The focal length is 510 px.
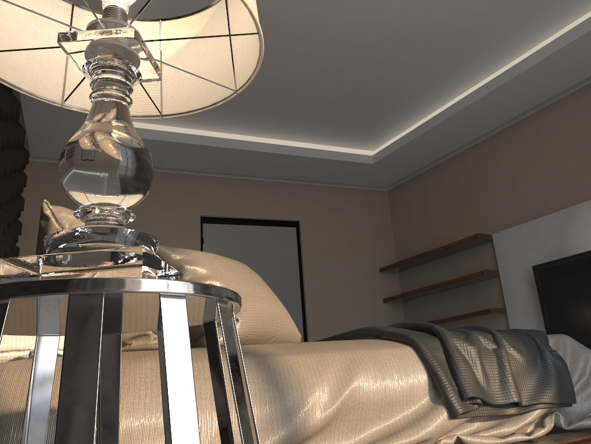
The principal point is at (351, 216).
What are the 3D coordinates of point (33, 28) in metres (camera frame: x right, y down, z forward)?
(-0.58, -0.34, 0.92)

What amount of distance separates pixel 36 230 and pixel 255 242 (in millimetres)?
1844

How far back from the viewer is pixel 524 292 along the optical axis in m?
4.21

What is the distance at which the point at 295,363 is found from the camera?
1322 mm

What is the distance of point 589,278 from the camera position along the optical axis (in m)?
3.63

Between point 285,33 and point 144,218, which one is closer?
point 285,33

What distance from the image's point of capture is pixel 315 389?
4.19 ft

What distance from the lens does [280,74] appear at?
3.77 meters

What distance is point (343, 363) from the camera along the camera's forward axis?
4.51 feet

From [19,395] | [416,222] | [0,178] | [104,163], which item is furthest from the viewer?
[416,222]

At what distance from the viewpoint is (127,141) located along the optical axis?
2.31 ft

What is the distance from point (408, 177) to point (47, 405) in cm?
498

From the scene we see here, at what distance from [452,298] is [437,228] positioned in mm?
725

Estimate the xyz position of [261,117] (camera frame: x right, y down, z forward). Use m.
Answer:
(-0.77, -0.85, 4.34)

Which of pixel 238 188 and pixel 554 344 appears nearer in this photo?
pixel 554 344

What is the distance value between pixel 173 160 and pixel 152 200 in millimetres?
429

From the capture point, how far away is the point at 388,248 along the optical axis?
558cm

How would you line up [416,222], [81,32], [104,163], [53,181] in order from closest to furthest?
[104,163] → [81,32] → [53,181] → [416,222]

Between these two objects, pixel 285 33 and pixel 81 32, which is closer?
pixel 81 32

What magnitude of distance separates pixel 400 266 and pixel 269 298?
3569 mm

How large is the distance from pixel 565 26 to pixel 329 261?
299 cm

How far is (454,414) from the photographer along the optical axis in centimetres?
136

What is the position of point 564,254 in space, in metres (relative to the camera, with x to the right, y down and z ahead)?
(1.66, 0.29, 3.96)
